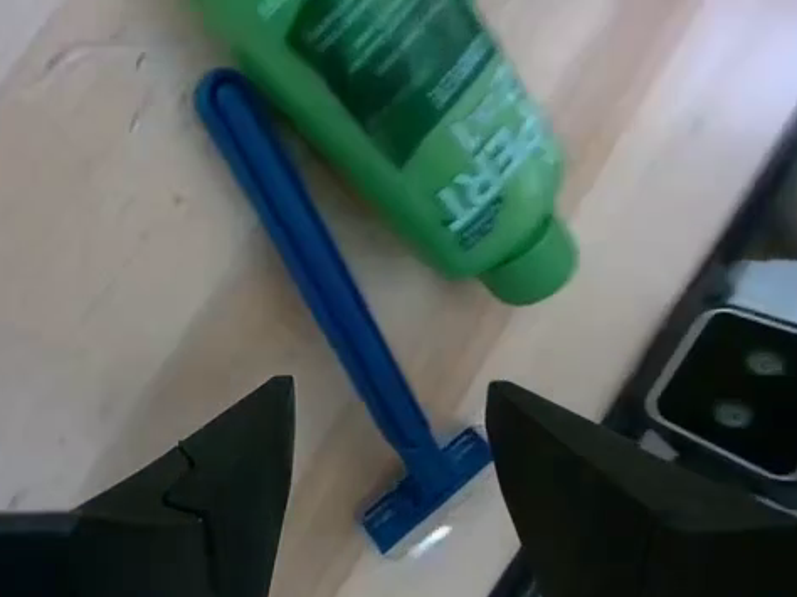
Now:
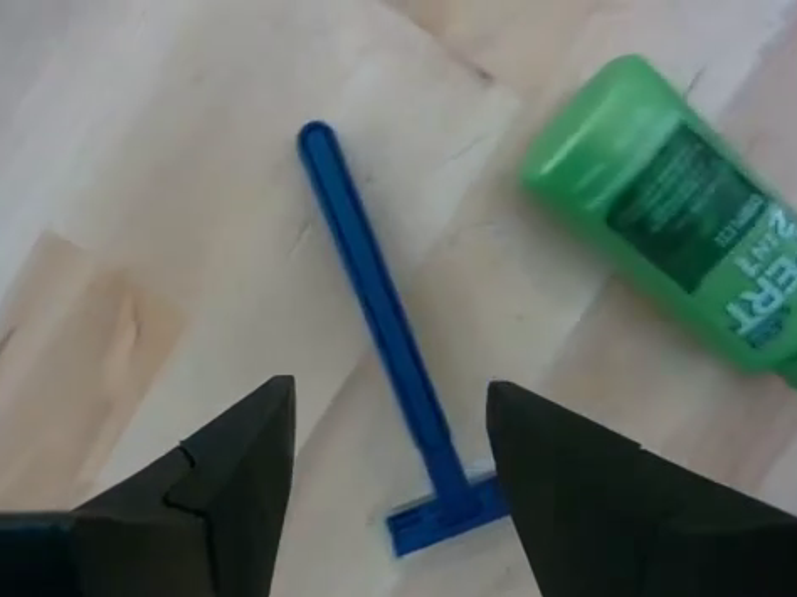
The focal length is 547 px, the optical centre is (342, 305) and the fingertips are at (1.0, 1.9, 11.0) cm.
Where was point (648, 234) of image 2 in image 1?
[346, 71]
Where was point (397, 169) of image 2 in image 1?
out of view
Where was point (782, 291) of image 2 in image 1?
[499, 177]
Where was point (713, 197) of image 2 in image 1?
[430, 29]
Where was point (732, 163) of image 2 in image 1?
out of view
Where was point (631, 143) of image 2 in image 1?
out of view
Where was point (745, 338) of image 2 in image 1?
[457, 236]
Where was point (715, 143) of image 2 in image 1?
out of view
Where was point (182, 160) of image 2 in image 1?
out of view
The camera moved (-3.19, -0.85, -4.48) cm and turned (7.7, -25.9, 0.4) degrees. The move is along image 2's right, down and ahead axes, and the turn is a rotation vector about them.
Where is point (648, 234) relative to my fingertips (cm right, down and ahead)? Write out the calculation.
Match in image 1: (346, 71)
Lens distortion: small
With the camera's turn undone = (346, 71) rotated by (-7.7, 25.9, -0.4) degrees = (604, 133)
Parallax in y = 133 − 234 = -101 px
Pixels from centre = 133 − 305 = -172 px
Depth = (focal length × move down − pixels from centre × move ahead) ÷ parallax = (547 × (-0.85) − (-172) × (-4.48)) ÷ (-101) = (-464.95 − 770.56) ÷ (-101) = -1235.51 ÷ (-101) = 12.2 cm
Right of the camera = (x − centre x) × depth ÷ focal length = (648 − 342) × 12.2 ÷ 547 = 6.8 cm
Down from the camera = (y − centre y) × depth ÷ focal length = (234 − 305) × 12.2 ÷ 547 = -1.6 cm
Offset = (right, down, depth) − fingertips = (6.8, -1.6, 12.2) − (1.0, 1.9, 11.0) = (5.8, -3.5, 1.2) cm
Would the fingertips close on that exact spot? no
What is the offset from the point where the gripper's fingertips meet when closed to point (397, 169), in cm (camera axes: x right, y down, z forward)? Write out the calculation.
Match in image 1: out of view, so can't triangulate
Estimated depth ≈ 14.0 cm
Right of the camera = (x − centre x) × depth ÷ focal length = (397 − 342) × 14.0 ÷ 547 = 1.4 cm
Down from the camera = (y − centre y) × depth ÷ focal length = (169 − 305) × 14.0 ÷ 547 = -3.5 cm
Offset = (right, down, depth) − fingertips = (1.4, -3.5, 14.0) − (1.0, 1.9, 11.0) = (0.4, -5.4, 3.0) cm
Would the fingertips close on that exact spot? no
